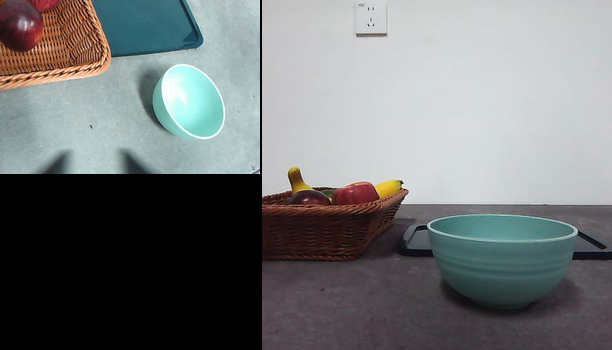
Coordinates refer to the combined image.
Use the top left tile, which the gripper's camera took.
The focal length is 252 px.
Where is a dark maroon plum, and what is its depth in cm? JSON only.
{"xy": [17, 23], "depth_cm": 29.8}
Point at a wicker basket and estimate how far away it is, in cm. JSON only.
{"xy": [81, 67], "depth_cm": 31.3}
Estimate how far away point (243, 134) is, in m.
0.483
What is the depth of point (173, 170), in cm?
38.9
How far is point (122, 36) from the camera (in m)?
0.445
